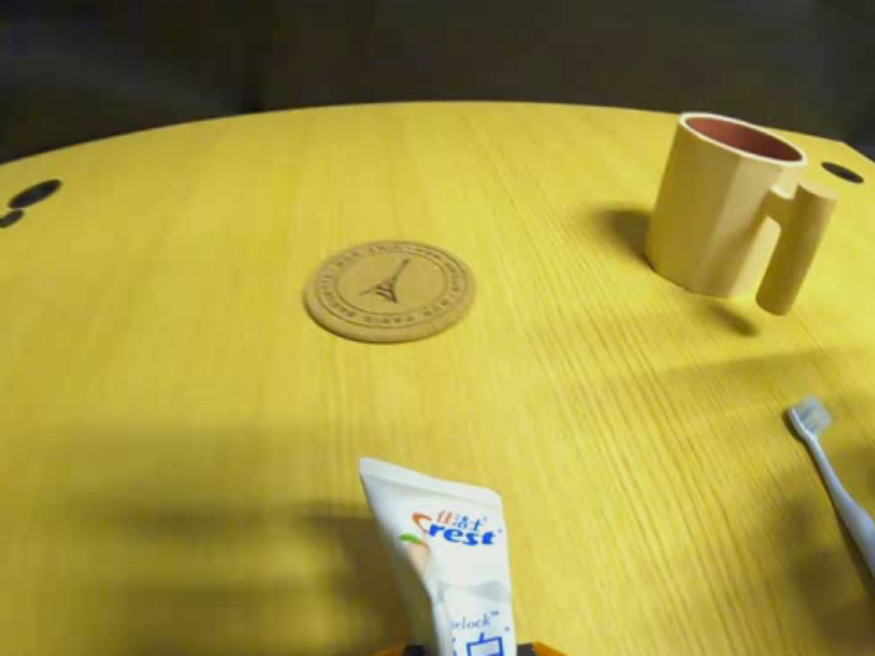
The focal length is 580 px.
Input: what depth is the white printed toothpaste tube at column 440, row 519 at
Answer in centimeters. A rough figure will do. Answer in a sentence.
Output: From the lens, the white printed toothpaste tube at column 440, row 519 is about 14 cm away.
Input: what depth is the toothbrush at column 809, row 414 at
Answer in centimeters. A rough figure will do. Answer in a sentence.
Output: From the lens, the toothbrush at column 809, row 414 is about 25 cm away.
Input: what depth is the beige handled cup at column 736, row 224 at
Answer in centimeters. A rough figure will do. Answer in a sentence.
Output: From the lens, the beige handled cup at column 736, row 224 is about 27 cm away.
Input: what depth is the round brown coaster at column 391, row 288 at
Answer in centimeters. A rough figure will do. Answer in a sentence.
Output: From the lens, the round brown coaster at column 391, row 288 is about 29 cm away.
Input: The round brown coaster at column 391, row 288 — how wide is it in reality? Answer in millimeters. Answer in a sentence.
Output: Measured across, the round brown coaster at column 391, row 288 comes to 87 mm.
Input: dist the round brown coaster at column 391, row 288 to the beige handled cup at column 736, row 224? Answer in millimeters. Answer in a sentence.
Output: The estimated distance from the beige handled cup at column 736, row 224 to the round brown coaster at column 391, row 288 is 188 mm.
